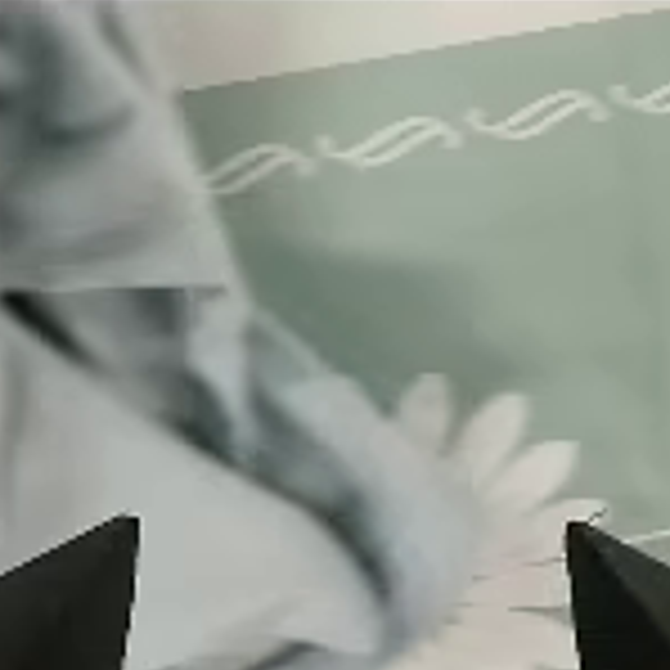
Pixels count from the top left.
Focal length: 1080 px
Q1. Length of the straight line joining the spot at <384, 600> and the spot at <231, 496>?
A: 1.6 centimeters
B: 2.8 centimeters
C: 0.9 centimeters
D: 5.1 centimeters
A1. D: 5.1 centimeters

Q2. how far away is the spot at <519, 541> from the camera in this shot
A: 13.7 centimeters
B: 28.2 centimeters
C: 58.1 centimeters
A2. B: 28.2 centimeters

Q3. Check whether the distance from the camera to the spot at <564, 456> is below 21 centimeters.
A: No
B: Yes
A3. A: No

